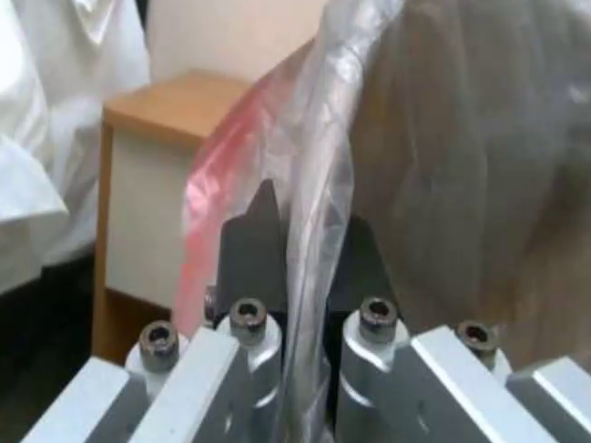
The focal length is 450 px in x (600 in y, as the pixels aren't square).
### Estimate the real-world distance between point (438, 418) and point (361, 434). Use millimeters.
23 millimeters

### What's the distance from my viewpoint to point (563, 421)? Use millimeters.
81 millimeters

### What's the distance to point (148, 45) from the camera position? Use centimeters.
75.5 centimeters

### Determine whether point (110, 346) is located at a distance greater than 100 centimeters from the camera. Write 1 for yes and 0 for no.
0

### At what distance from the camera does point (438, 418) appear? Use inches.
3.2 inches

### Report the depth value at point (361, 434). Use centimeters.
9.9 centimeters

